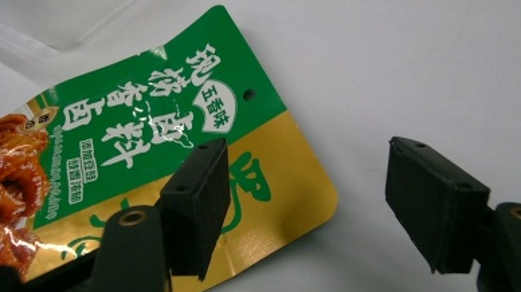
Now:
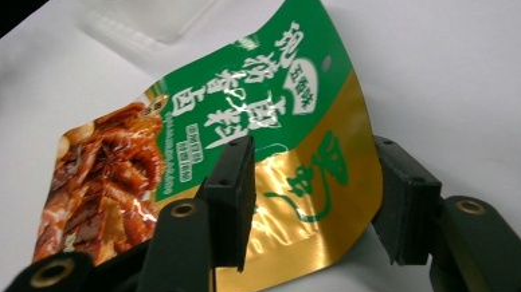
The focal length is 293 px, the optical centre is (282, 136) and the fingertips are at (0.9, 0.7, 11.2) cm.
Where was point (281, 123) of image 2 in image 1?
[189, 139]
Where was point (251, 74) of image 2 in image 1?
[157, 87]
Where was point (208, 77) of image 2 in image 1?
[109, 88]
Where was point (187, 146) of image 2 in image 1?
[79, 164]
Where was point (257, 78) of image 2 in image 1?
[163, 91]
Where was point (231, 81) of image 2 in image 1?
[135, 93]
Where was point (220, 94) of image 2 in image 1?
[122, 107]
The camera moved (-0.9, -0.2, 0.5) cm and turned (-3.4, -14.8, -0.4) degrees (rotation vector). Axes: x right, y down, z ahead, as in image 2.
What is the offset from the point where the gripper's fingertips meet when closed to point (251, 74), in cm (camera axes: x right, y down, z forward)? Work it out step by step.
In image 1: (157, 87)
Lens distortion: small, but the shift is too small to rely on once the turn is undone
Depth by eye ≈ 18.6 cm
Right of the camera = (x - centre x) × depth / focal length = (251 - 282) × 18.6 / 293 = -2.0 cm
Down from the camera = (y - centre y) × depth / focal length = (74 - 136) × 18.6 / 293 = -3.9 cm
Offset = (right, down, depth) - fingertips = (-2.0, -3.9, 18.6) - (0.9, 0.7, 11.2) = (-2.9, -4.6, 7.4) cm
Would closing now pinch that exact spot? no
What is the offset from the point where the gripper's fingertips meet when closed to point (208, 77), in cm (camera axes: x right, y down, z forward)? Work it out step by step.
In image 1: (109, 88)
Lens distortion: small, but the shift is too small to rely on once the turn is undone
Depth by eye ≈ 19.8 cm
Right of the camera = (x - centre x) × depth / focal length = (208 - 282) × 19.8 / 293 = -5.0 cm
Down from the camera = (y - centre y) × depth / focal length = (77 - 136) × 19.8 / 293 = -4.0 cm
Offset = (right, down, depth) - fingertips = (-5.0, -4.0, 19.8) - (0.9, 0.7, 11.2) = (-5.9, -4.7, 8.6) cm
Would closing now pinch that exact spot? no
